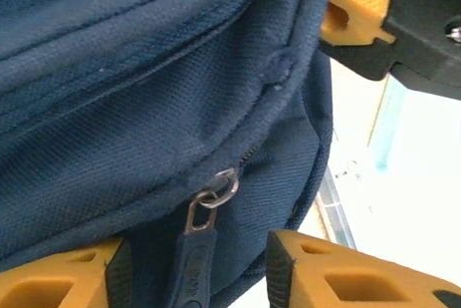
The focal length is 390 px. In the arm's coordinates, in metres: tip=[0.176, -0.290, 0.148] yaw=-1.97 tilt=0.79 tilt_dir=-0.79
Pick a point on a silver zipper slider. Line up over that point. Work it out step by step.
Silver zipper slider: at (188, 291)
Going straight down, the gripper lands at: (195, 250)
Offset right in the picture ≈ 0.000 m
Offset up in the picture ≈ -0.010 m
Picture right, in the arm's axes = (cos(yaw), sin(yaw)) = (cos(-1.97), sin(-1.97)) = (-0.389, -0.921)
Picture up, in the arm's axes = (-sin(yaw), cos(yaw)) = (0.921, -0.389)
Move = offset right * picture right + offset up * picture up = 0.000 * (-0.389, -0.921) + (-0.010) * (0.921, -0.389) = (-0.009, 0.004) m
Goal = tip + move = (0.176, -0.290) + (-0.009, 0.004) = (0.167, -0.286) m
Length of the move = sqrt((-0.009)^2 + 0.004^2) = 0.010 m
Lined up already (within 0.02 m)? 0.010 < 0.02, so yes
